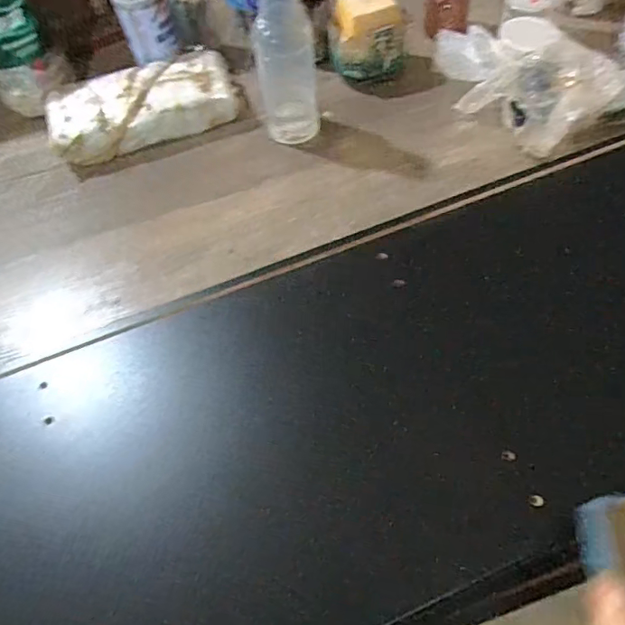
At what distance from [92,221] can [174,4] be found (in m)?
0.317

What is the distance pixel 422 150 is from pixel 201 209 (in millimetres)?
279

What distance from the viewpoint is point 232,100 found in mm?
702

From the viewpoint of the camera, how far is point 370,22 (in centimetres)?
66.5

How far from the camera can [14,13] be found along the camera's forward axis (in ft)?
2.134

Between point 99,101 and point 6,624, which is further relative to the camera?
point 99,101

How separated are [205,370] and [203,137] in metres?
0.371

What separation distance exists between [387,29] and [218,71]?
22.5 centimetres

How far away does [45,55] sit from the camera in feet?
2.386

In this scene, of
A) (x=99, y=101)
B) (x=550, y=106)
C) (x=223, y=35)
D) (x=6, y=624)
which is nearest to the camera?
(x=6, y=624)

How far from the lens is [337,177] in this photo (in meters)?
0.640

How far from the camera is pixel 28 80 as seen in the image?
29.43 inches

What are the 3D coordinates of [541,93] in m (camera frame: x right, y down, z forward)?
(0.265, -0.254, 0.614)

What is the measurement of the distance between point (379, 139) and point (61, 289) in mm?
417

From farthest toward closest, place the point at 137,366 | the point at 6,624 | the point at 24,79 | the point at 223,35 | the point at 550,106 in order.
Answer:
1. the point at 223,35
2. the point at 24,79
3. the point at 550,106
4. the point at 6,624
5. the point at 137,366

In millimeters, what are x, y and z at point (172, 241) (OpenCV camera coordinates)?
(-160, -81, 608)

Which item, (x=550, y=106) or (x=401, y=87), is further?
(x=401, y=87)

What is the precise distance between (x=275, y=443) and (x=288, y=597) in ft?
0.432

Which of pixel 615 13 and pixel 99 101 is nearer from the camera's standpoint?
pixel 99 101

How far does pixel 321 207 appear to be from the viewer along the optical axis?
0.617 m

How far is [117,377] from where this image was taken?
0.454 metres

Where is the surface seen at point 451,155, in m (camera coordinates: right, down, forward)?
(0.169, -0.192, 0.647)

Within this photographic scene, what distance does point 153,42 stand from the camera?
713mm
